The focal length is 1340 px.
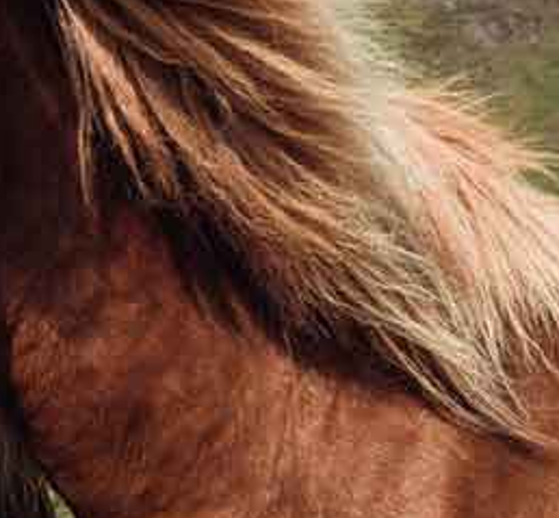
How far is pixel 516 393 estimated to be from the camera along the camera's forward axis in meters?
2.73

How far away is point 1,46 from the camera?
2.38 meters

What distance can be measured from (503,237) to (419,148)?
10.2 inches

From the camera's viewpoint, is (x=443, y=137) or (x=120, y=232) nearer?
(x=120, y=232)

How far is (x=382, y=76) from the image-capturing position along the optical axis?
282cm

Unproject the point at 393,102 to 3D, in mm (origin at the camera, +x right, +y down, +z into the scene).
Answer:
(244, -337, 2913)

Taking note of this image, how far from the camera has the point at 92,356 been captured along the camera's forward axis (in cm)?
252

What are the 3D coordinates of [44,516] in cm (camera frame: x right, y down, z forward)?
(-56, 62, 319)

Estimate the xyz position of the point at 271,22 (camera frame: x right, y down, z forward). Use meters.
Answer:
(-0.01, -0.44, 2.52)

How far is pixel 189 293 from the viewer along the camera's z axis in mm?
2630

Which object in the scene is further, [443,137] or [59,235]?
[443,137]

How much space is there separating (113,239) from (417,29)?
953mm

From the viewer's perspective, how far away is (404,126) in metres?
2.84

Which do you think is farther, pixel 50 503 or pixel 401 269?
pixel 50 503

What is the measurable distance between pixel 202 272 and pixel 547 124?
69.8m

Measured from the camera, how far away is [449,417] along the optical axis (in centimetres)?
269

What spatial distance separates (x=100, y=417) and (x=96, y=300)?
0.23 meters

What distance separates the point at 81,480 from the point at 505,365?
0.89 meters

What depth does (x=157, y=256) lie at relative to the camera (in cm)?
259

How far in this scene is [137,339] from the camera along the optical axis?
101 inches

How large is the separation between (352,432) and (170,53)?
2.69 ft
